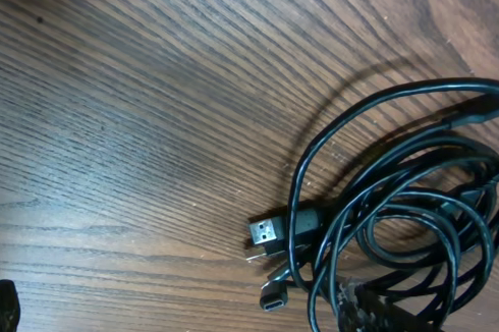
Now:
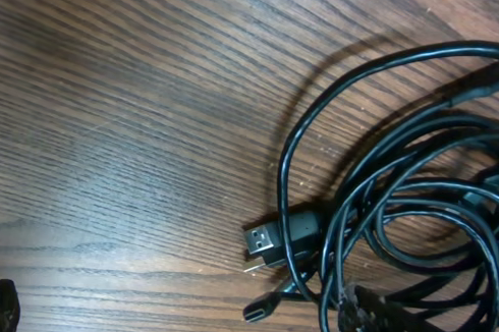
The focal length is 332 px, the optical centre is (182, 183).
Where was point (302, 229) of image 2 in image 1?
[304, 225]
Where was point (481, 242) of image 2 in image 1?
[447, 245]
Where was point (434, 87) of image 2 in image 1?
[437, 108]
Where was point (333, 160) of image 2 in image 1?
[340, 165]
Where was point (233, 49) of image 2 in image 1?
[275, 55]
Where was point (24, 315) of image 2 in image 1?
[23, 294]
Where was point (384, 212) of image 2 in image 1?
[376, 215]
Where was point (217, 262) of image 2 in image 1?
[219, 249]
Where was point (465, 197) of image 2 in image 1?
[442, 205]
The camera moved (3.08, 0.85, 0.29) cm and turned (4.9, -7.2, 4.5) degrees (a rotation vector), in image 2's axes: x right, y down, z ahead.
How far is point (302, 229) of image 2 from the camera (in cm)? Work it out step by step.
In image 1: (304, 225)
Lens distortion: small
Corrected for the turn = (304, 225) rotated by (-4.9, 7.2, -4.5) degrees = (360, 245)
Parallax in x = 360 - 302 = 58 px
Pixels from centre = 360 - 182 = 178 px
Depth = (focal length × move right - pixels from centre × move ahead) / parallax = (332 × 3.08 - 178 × 0.29) / 58 = (1022.56 - 51.62) / 58 = 970.94 / 58 = 16.7 cm
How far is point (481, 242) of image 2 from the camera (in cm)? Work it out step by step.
In image 1: (447, 245)
Lens distortion: small
Corrected for the turn = (447, 245) rotated by (-4.9, 7.2, -4.5) degrees = (536, 259)
Parallax in x = 536 - 481 = 55 px
Pixels from centre = 536 - 182 = 354 px
Depth = (focal length × move right - pixels from centre × move ahead) / parallax = (332 × 3.08 - 354 × 0.29) / 55 = (1022.56 - 102.66) / 55 = 919.9 / 55 = 16.7 cm
